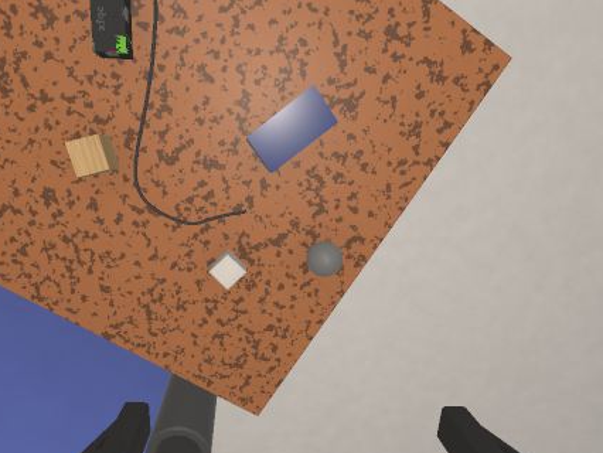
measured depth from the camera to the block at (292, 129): 0.401 m.
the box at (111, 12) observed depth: 0.378 m.
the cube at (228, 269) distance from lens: 0.432 m.
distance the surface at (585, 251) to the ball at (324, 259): 1.505 m.
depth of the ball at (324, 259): 0.437 m.
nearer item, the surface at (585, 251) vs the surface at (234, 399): The surface at (234, 399).
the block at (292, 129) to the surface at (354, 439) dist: 1.544 m.
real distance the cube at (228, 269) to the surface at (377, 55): 0.285 m.
